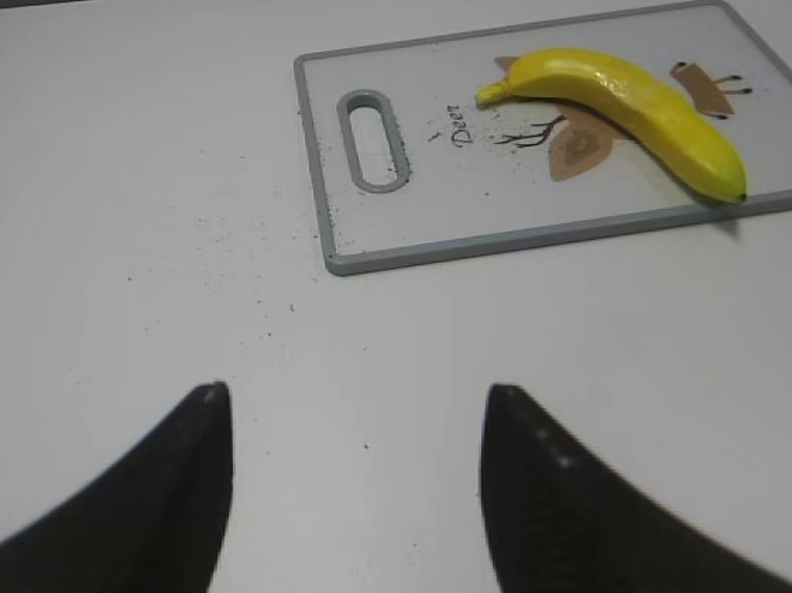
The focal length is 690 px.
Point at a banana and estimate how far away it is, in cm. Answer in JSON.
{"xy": [614, 88], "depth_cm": 46.8}
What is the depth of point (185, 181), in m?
0.484
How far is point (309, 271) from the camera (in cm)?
42.8
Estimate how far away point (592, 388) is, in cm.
36.8
